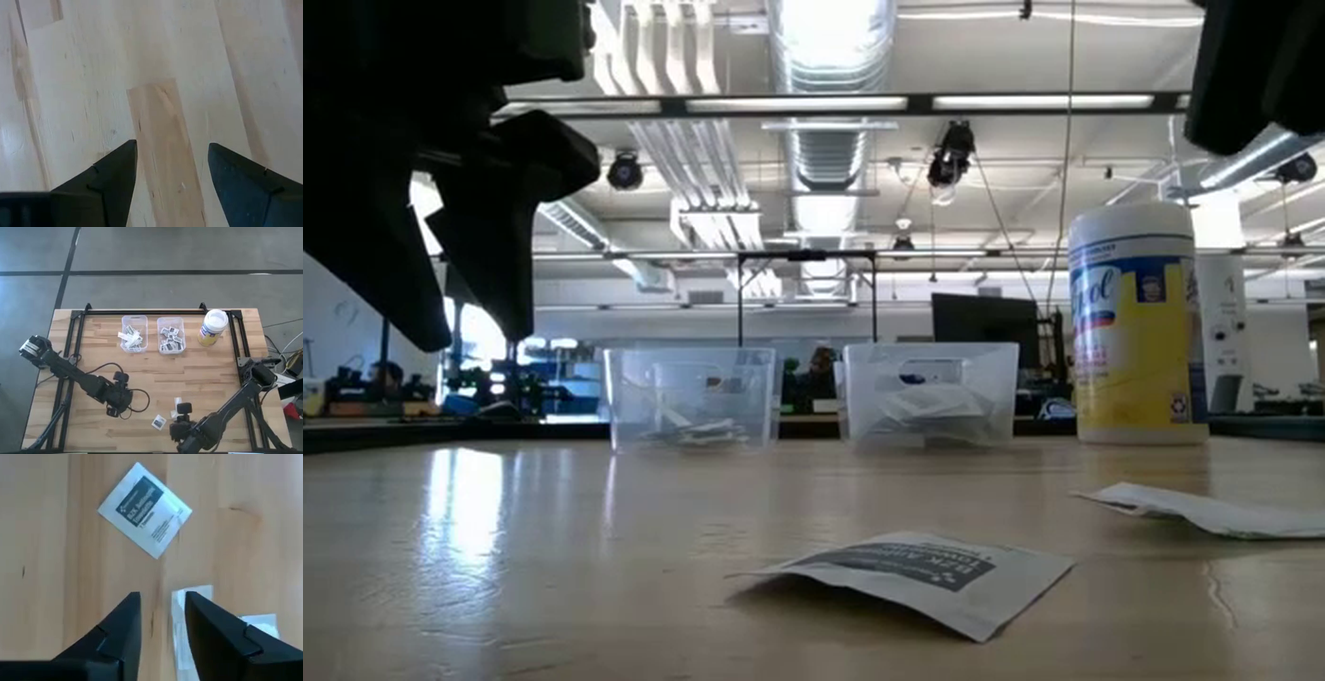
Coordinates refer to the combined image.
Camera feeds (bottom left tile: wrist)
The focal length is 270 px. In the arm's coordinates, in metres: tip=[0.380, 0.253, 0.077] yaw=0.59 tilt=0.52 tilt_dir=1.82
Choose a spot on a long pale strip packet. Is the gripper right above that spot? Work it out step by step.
Long pale strip packet: pixel (183, 648)
Spot straight below the gripper: (136, 601)
Offset right in the image ~ 0.036 m
Offset up in the image ~ -0.035 m
Image right, in the arm's axes = (cos(yaw), sin(yaw)) = (cos(0.59), sin(0.59)) = (0.831, 0.556)
Image up, in the arm's axes = (-sin(yaw), cos(yaw)) = (-0.556, 0.831)
Move = offset right * image right + offset up * image up = 0.036 * (0.831, 0.556) + (-0.035) * (-0.556, 0.831) = (0.049, -0.009) m
Goal = tip + move = (0.380, 0.253) + (0.049, -0.009) = (0.429, 0.244) m
Length of the move = sqrt(0.049**2 + (-0.009)**2) = 0.050 m
Lined up (within 0.02 m)? 0.050 >= 0.02, so no
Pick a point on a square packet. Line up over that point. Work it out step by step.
Square packet: pixel (145, 509)
Spot straight below the gripper: (136, 601)
Offset right in the image ~ 0.006 m
Offset up in the image ~ 0.068 m
Image right, in the arm's axes = (cos(yaw), sin(yaw)) = (cos(0.59), sin(0.59)) = (0.831, 0.556)
Image up, in the arm's axes = (-sin(yaw), cos(yaw)) = (-0.556, 0.831)
Move = offset right * image right + offset up * image up = 0.006 * (0.831, 0.556) + 0.068 * (-0.556, 0.831) = (-0.033, 0.060) m
Goal = tip + move = (0.380, 0.253) + (-0.033, 0.060) = (0.347, 0.313) m
Length of the move = sqrt((-0.033)**2 + 0.060**2) = 0.068 m
Lined up before moving (within 0.02 m)? 0.068 >= 0.02, so no
